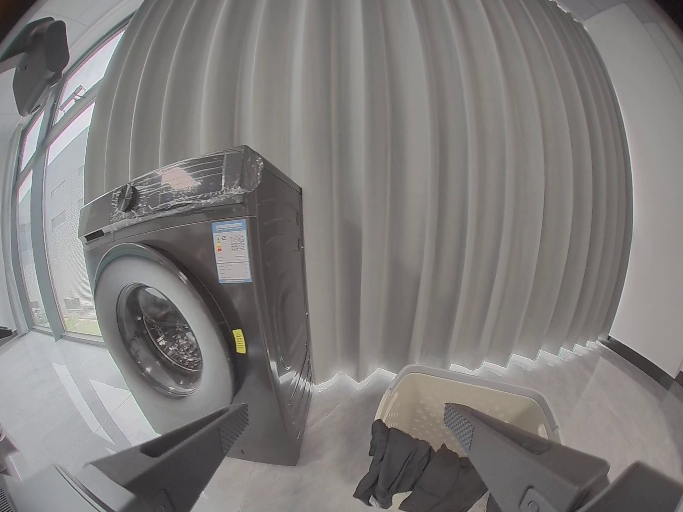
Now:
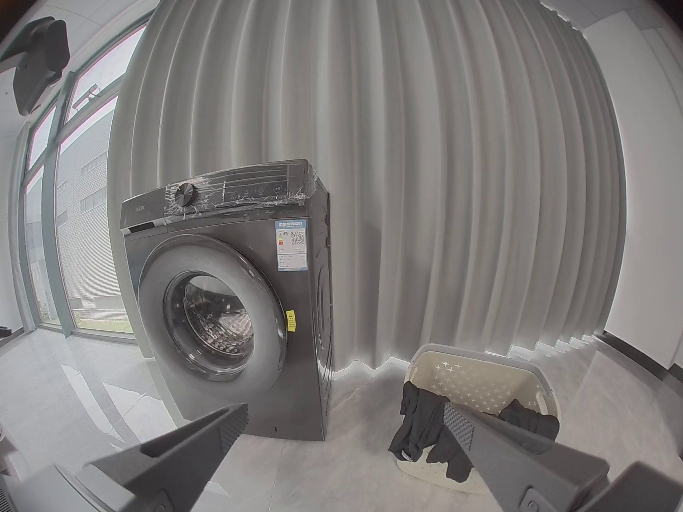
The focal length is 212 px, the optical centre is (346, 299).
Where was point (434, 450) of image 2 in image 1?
[409, 499]
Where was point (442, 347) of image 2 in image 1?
[428, 369]
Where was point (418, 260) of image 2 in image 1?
[406, 262]
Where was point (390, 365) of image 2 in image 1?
[377, 377]
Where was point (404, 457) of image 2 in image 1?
[373, 504]
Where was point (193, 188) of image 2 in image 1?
[133, 190]
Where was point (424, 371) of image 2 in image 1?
[407, 395]
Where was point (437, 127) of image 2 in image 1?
[425, 112]
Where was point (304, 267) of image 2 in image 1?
[248, 278]
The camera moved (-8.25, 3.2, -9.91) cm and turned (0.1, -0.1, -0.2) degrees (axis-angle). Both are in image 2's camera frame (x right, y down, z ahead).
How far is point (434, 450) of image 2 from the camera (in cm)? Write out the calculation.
In image 1: (409, 499)
Lens distortion: too large to triangulate
Depth by eye ~ 37.0 cm
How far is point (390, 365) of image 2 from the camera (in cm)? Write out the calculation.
In image 1: (377, 377)
Lens distortion: small
Corrected for the turn = (377, 377) rotated by (-0.1, 0.1, 0.2) degrees = (377, 378)
Disparity in x = 377 - 390 = -13 px
Pixels from centre = 377 - 346 = 31 px
Depth = (focal length * move right - pixels from centre * move ahead) / disparity = (212 * (-8.25) - 31 * (-9.91)) / (-13) = (-1749 - (-307.21)) / (-13) = -1441.79 / (-13) = 110.9 cm
